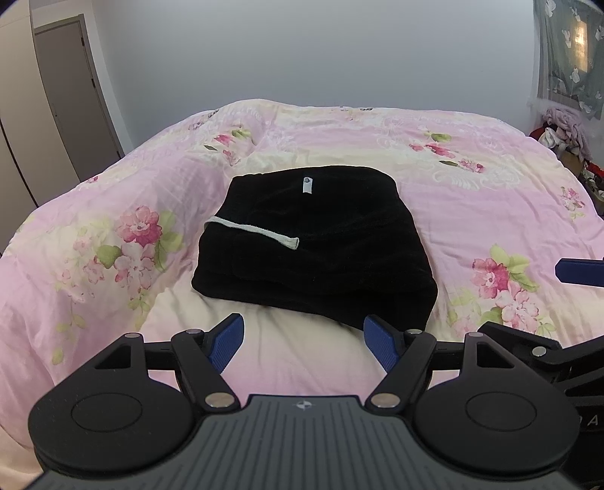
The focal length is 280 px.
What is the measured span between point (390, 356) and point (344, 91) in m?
2.02

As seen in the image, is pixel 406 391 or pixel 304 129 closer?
pixel 406 391

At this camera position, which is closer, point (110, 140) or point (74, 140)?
point (74, 140)

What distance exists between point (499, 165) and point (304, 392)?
2.162 ft

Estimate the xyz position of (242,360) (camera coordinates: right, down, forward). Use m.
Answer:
(-0.069, 0.122, 0.297)

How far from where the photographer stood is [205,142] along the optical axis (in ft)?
2.15

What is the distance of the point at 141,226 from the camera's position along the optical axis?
1.255 ft

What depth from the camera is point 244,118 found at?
81.4 cm

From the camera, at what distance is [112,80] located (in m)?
2.14

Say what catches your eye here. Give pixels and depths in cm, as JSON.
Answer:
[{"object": "black pants", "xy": [317, 241], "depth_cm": 33.6}, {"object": "floral bedspread", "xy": [472, 211], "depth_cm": 43.7}]

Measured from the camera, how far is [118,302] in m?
0.32

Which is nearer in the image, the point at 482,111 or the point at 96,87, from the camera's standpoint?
the point at 482,111

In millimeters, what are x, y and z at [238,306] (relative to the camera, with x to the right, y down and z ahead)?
(-87, 71, 362)

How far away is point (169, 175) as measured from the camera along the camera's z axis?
0.48 m

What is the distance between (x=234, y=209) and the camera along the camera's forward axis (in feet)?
1.29

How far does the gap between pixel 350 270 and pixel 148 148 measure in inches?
41.03

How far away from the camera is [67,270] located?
0.897 ft

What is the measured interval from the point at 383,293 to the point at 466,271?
0.16m
